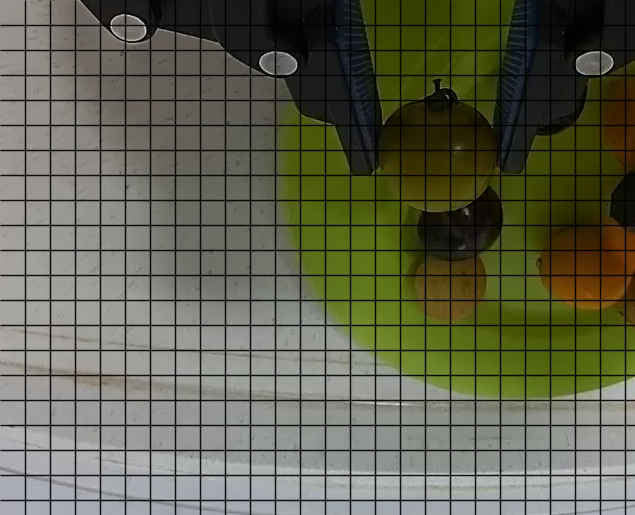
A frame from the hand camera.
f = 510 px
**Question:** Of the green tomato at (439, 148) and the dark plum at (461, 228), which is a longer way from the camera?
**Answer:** dark plum

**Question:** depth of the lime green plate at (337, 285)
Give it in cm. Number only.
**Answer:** 19.1

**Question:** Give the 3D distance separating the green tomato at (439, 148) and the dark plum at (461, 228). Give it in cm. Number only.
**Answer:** 6.1

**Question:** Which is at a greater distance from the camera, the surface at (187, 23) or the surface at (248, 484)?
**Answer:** surface at (248, 484)

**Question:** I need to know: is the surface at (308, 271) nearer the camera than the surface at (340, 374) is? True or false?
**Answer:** True

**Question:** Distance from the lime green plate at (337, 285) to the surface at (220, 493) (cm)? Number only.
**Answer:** 12.4

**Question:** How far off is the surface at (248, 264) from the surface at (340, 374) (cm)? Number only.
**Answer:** 7.6

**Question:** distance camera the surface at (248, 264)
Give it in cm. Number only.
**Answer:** 21.4

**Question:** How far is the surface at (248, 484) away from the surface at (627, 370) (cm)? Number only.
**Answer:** 19.4

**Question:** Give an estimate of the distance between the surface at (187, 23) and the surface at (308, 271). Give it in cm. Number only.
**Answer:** 11.7

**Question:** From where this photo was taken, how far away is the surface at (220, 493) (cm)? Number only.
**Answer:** 22.8

